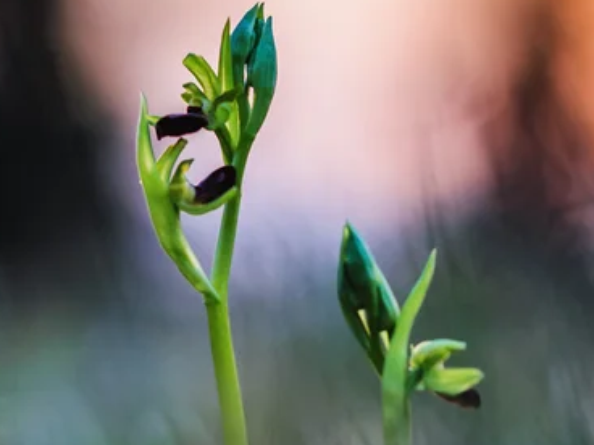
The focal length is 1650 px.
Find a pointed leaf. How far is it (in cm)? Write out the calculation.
Pixel: (404, 334)
Endpoints: (386, 400), (435, 249)
Size in the image = sqrt((435 - 386)^2 + (400 - 249)^2) = 159 px
Physical size ≈ 3.7 cm
Depth = focal length * physical size / size in the image = 1650 * 3.7 / 159 = 38.4 cm
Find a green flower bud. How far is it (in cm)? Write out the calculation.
Pixel: (365, 295)
Endpoints: (347, 223), (380, 371)
Size in the image = sqrt((380 - 347)^2 + (371 - 223)^2) = 152 px
Physical size ≈ 3.6 cm
Depth = focal length * physical size / size in the image = 1650 * 3.6 / 152 = 39.1 cm
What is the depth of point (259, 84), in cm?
39.6
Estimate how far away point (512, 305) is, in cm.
42.4
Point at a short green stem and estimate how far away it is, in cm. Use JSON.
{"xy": [231, 386], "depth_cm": 37.6}
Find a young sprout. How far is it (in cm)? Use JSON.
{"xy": [175, 197], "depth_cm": 39.1}
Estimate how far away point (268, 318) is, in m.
0.49
